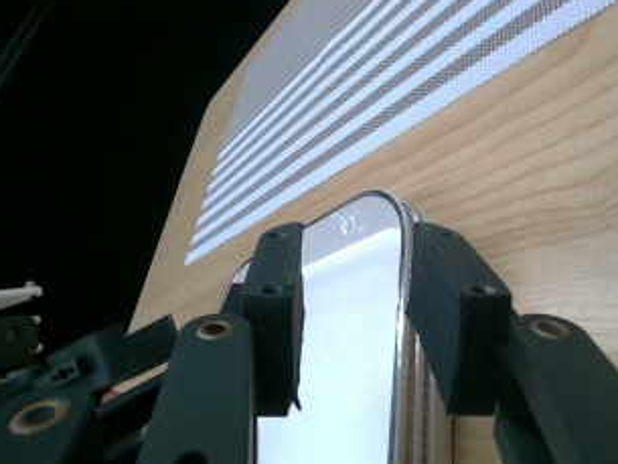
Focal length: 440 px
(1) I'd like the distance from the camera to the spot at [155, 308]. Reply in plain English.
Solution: 52.6 cm or so.
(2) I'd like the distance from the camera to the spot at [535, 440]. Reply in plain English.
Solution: 6.3 cm or so.
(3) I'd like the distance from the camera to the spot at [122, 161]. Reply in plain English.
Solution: 122.2 cm or so.
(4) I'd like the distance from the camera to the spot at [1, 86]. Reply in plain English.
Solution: 112.0 cm or so.
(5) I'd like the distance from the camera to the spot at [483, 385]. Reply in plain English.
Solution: 7.2 cm or so.
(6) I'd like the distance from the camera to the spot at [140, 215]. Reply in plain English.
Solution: 122.5 cm or so.
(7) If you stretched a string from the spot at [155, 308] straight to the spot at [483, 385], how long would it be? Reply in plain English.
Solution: The distance is about 50.5 cm.
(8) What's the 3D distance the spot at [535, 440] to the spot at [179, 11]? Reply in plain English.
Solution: Roughly 152.7 cm.
